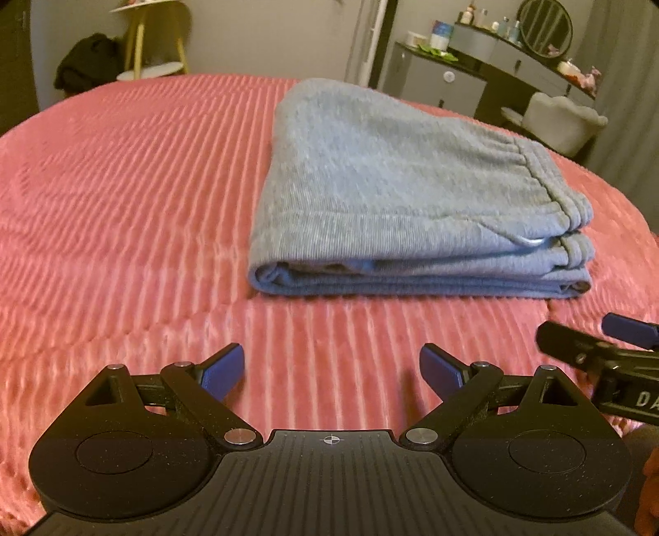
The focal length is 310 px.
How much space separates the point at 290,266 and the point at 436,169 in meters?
0.17

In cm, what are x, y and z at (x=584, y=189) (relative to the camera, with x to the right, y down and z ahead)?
(55.2, -18.6, 48.4)

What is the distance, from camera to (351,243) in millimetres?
176

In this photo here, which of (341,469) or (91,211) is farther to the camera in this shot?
(91,211)

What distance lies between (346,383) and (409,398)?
0.123 feet

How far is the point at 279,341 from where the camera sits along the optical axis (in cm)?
17.0

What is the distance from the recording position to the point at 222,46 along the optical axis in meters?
1.41

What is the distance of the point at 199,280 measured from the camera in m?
0.18

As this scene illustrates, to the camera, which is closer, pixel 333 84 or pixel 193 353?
pixel 193 353

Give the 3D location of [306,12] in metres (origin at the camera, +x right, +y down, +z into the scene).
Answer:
(-0.147, -1.518, 1.304)

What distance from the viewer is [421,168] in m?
0.26

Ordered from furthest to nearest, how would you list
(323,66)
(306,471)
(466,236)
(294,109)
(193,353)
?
(323,66)
(294,109)
(466,236)
(193,353)
(306,471)

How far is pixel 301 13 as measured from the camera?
4.274 feet

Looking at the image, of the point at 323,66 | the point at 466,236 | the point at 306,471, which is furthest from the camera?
the point at 323,66

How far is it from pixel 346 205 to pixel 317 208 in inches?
0.74

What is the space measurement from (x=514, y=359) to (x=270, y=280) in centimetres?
18.2

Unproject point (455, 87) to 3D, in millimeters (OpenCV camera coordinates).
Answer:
(614, -930, 1239)

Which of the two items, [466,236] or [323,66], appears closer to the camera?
[466,236]

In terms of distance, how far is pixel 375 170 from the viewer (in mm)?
231

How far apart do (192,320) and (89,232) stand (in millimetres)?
130

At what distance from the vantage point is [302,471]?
0.172 feet

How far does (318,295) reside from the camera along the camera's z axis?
19.8 cm

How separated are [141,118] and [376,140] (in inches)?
12.61
